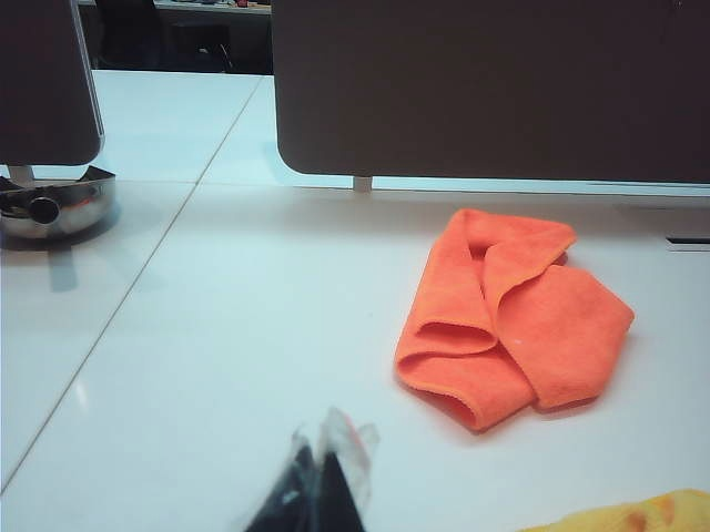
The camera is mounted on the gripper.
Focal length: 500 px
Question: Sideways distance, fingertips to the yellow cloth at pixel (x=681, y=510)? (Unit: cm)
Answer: 14.8 cm to the right

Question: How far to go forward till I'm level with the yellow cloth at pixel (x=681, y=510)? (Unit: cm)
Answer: 7.9 cm

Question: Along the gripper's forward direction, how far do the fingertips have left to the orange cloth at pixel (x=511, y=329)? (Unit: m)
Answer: 0.231 m

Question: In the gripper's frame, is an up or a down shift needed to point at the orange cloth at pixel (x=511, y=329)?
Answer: down

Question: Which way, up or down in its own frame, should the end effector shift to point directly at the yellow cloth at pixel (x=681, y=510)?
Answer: down

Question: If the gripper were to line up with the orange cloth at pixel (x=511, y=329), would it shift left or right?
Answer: right

